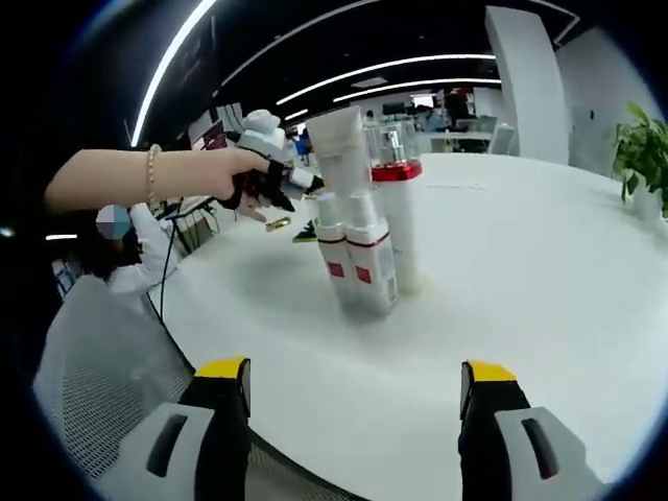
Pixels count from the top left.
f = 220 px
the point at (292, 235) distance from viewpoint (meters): 0.431
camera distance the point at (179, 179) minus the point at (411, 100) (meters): -3.931
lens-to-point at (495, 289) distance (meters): 0.193
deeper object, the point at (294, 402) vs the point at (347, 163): point at (347, 163)
